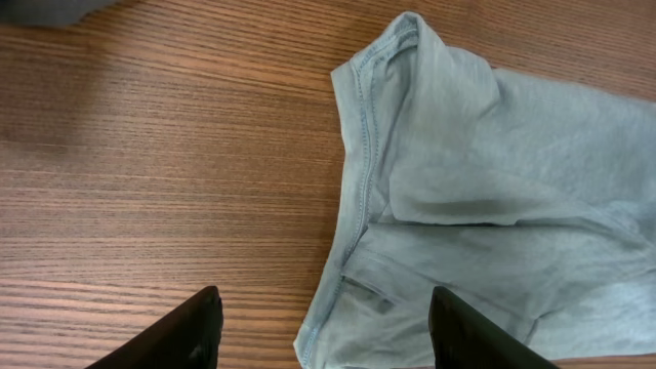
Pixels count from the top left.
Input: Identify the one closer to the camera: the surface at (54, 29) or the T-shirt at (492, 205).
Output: The surface at (54, 29).
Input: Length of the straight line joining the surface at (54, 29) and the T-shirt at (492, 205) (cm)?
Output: 27.1 cm.
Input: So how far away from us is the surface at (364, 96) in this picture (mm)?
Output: 195 mm.
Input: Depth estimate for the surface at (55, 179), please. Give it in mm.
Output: 172 mm.
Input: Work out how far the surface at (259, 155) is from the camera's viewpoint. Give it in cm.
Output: 19.1 cm.
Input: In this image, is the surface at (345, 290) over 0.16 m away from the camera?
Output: Yes.
